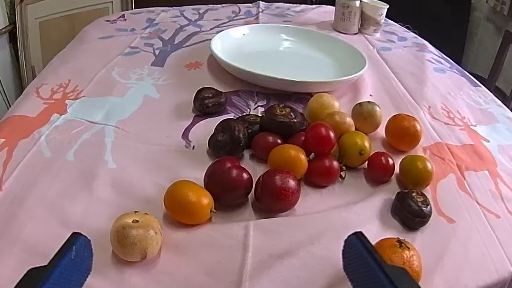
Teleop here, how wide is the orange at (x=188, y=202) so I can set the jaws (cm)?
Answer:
4.0cm
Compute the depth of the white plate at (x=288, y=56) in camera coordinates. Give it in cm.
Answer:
50.4cm
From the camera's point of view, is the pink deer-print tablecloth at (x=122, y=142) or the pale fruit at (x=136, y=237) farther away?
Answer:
the pink deer-print tablecloth
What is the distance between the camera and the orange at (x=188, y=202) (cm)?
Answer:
23.3cm
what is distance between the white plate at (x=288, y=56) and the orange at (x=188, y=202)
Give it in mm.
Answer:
370mm
